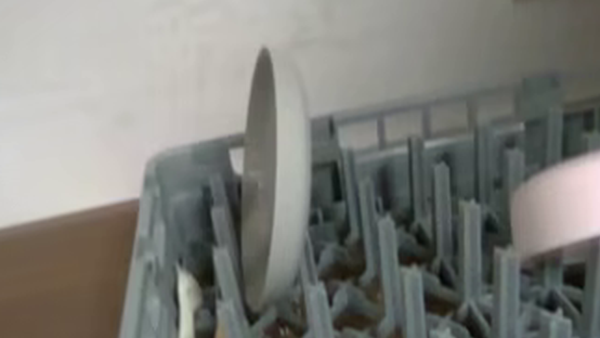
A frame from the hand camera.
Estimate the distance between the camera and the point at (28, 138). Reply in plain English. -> From the viewpoint of this photo, the point at (28, 138) is 621 millimetres away.
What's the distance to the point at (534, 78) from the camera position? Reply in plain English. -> Seen from the camera, the point at (534, 78) lies at a depth of 550 millimetres.
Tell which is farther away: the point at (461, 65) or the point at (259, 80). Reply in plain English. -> Of the point at (461, 65) and the point at (259, 80), the more remote from the camera is the point at (461, 65).
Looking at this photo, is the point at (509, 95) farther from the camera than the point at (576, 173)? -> Yes
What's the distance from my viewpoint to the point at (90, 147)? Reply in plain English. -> The distance from the camera to the point at (90, 147) is 640 millimetres.
